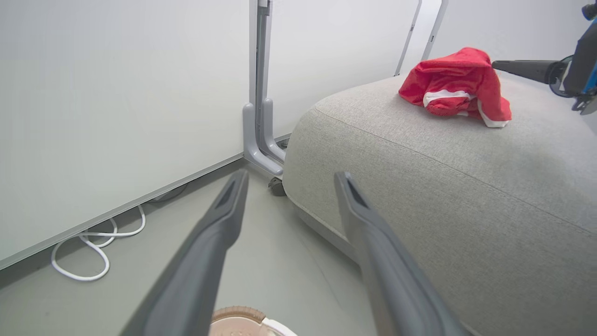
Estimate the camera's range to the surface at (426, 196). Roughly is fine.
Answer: 0.32 metres
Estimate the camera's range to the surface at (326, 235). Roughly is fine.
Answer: 0.52 metres
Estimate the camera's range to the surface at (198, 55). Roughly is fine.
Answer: 0.50 metres
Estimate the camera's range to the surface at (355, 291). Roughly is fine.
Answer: 0.49 metres
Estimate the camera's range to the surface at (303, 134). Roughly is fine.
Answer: 0.46 metres
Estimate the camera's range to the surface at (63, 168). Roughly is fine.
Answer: 0.40 metres
